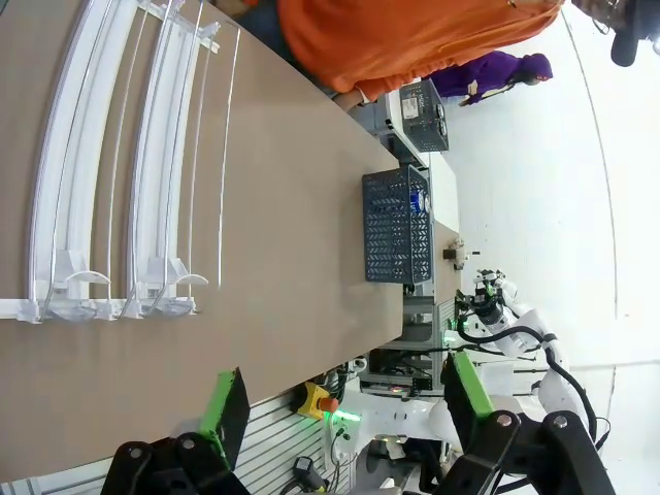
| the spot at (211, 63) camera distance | 469 mm |
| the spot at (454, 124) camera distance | 4426 mm |
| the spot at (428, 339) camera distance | 2640 mm |
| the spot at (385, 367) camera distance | 3060 mm |
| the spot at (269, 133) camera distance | 596 mm |
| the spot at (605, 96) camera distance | 3349 mm |
